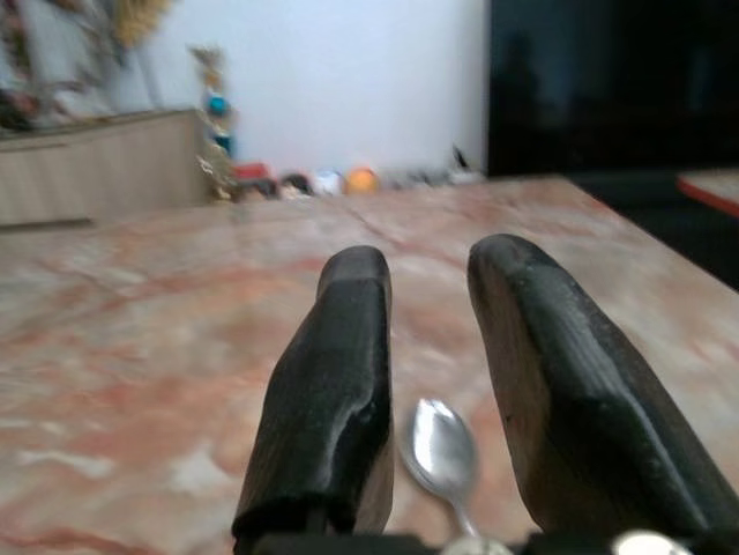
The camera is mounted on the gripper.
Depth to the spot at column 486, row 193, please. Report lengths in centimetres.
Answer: 85.0
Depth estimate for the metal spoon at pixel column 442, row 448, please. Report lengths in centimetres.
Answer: 27.7
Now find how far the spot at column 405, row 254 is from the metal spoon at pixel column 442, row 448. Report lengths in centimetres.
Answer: 34.2
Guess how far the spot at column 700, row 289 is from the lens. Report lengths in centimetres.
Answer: 44.3
